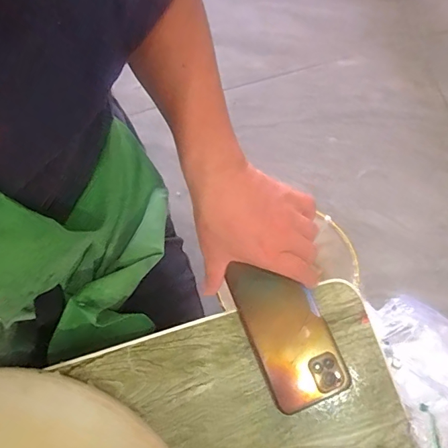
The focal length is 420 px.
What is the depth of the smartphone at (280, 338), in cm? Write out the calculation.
Edge pixels: (239, 262), (303, 410)
Physical span across the line of sight ≈ 16.1 cm
Span in the image = sqrt((303 - 239)^2 + (410 - 262)^2) = 161 px
Distance = focal length * physical span / span in the image = 420 * 16.1 / 161 = 42.0 cm
